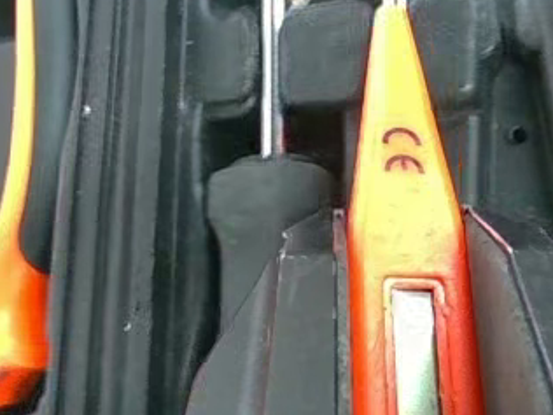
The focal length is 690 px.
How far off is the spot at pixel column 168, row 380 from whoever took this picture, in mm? 111 millimetres
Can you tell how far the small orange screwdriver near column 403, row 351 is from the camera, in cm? 8.2 centimetres
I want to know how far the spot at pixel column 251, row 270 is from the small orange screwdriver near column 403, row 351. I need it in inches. 1.3 inches
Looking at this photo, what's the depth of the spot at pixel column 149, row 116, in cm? 11.9 centimetres
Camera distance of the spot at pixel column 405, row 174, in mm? 93 millimetres
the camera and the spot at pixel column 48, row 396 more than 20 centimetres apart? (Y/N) N
